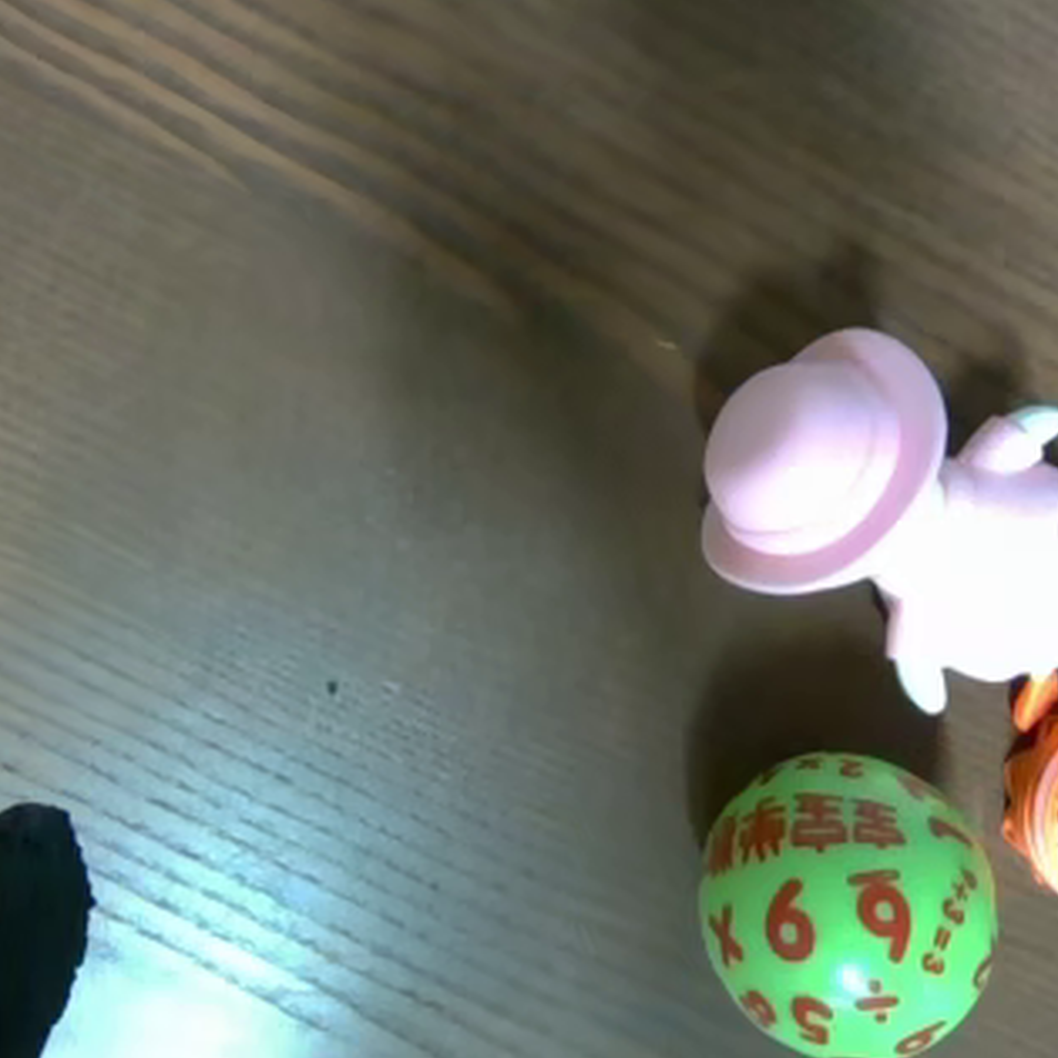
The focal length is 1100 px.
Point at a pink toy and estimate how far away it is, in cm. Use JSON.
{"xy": [982, 535], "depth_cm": 25.1}
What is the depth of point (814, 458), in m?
0.23
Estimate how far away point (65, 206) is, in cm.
26.2
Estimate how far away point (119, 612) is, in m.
0.26
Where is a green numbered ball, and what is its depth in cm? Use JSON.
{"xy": [848, 871], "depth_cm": 22.3}
